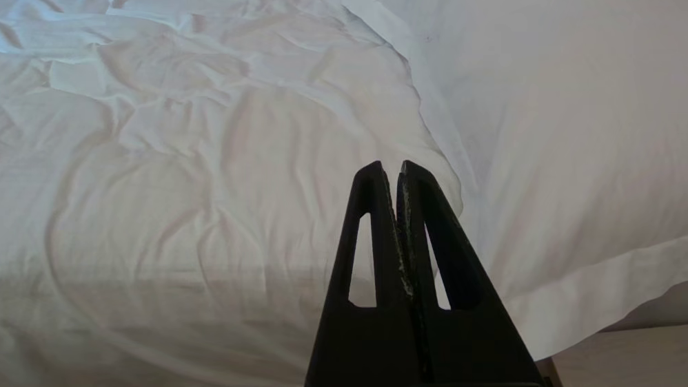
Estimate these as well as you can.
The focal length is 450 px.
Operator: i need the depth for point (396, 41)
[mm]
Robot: 703mm.
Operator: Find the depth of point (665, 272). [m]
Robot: 0.357m.
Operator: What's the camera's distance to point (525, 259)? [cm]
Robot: 35.0cm.
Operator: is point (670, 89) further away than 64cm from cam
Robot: Nope.
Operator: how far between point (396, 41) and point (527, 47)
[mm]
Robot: 332mm.
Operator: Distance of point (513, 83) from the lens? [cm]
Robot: 39.1cm.
